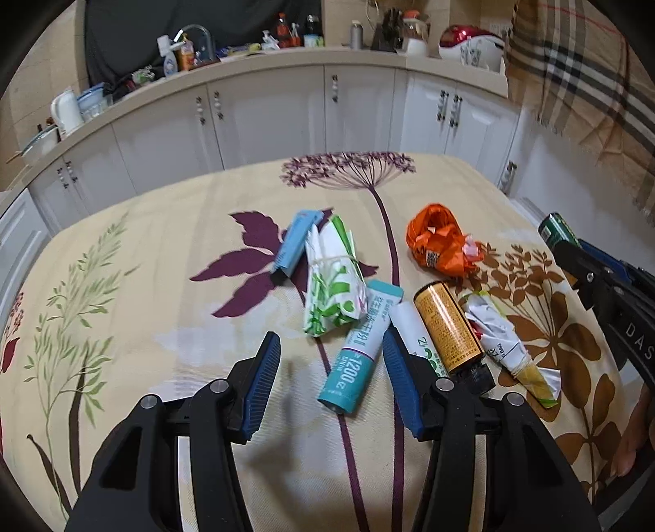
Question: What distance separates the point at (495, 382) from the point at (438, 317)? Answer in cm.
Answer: about 6.0 cm

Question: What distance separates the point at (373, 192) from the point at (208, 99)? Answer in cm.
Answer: about 86.8 cm

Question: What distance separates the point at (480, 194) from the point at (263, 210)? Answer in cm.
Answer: about 24.6 cm

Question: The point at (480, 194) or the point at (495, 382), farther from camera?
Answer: the point at (480, 194)

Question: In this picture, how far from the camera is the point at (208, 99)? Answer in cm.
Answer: about 67.7 cm

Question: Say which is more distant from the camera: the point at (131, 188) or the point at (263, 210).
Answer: the point at (131, 188)

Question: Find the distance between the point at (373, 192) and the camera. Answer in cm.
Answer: about 24.5 cm

